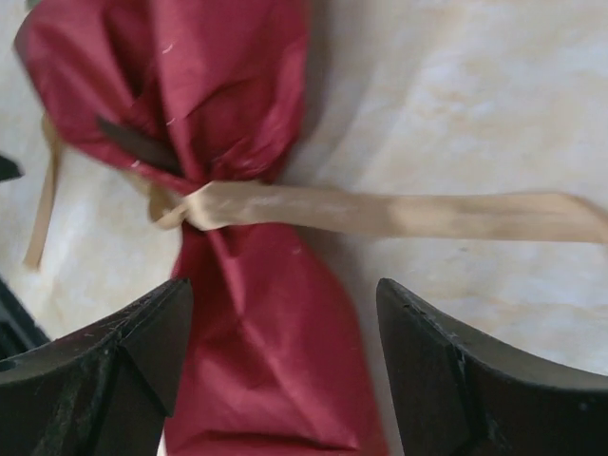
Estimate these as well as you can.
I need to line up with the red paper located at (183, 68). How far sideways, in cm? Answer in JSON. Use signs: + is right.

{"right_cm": -4.9}

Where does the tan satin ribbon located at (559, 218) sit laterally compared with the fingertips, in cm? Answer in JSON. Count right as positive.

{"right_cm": 14.3}

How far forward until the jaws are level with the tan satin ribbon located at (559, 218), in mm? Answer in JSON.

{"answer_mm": 61}

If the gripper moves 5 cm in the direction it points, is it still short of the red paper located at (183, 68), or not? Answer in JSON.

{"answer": true}

